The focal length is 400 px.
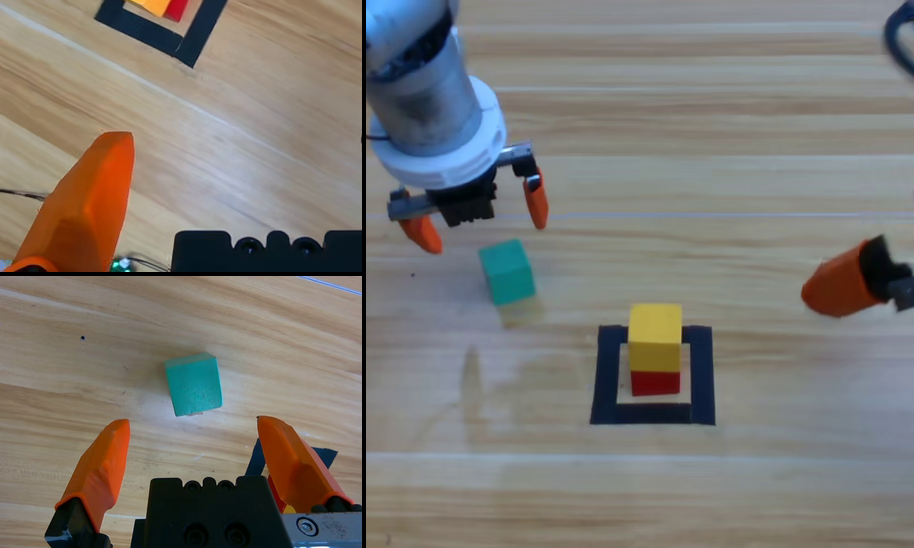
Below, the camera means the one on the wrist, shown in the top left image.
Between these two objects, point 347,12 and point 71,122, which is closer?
point 347,12

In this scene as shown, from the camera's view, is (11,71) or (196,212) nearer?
(196,212)

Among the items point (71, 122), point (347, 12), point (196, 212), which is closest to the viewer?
point (347, 12)

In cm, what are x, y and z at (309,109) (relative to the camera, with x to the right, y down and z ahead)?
(10.7, -2.2, 31.8)

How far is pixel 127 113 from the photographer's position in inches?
14.14

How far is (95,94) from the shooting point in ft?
1.202

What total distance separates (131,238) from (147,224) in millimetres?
20

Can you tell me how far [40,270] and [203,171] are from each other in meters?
0.260

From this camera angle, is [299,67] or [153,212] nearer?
[299,67]

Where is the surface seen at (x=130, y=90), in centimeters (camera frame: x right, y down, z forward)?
(-4.4, -4.0, 35.8)

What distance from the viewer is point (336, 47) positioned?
0.309m

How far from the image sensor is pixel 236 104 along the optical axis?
0.333 metres

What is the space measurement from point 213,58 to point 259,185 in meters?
0.115

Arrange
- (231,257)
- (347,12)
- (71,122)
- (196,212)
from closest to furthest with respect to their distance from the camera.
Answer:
(231,257) < (347,12) < (196,212) < (71,122)

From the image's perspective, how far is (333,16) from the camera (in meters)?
0.309

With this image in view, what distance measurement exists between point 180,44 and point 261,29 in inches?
2.79

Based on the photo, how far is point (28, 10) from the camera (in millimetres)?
380

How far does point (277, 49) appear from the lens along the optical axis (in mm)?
322

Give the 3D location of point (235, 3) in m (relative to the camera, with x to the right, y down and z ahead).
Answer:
(0.047, -0.112, 0.329)

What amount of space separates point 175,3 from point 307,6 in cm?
10.8

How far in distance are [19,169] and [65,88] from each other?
0.289 ft

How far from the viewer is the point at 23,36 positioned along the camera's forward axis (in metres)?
0.382

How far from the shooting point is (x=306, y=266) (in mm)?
74
